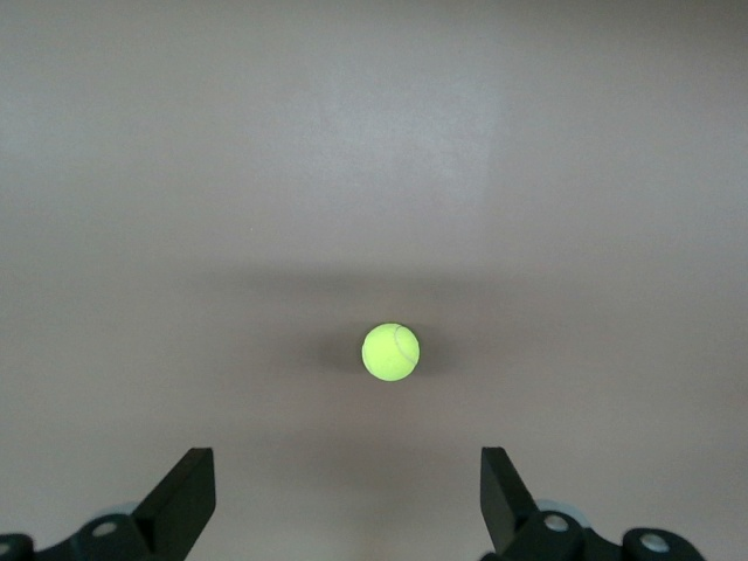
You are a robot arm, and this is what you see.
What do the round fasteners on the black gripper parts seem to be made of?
They seem to be made of metal.
How far are the pincers' tips from the ball at (392, 351)? Roughly is fine. Write numbers in words.
thirty-one centimetres
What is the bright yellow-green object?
a tennis ball
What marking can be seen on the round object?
a pale curved seam line
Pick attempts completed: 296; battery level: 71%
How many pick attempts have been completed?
296 attempts
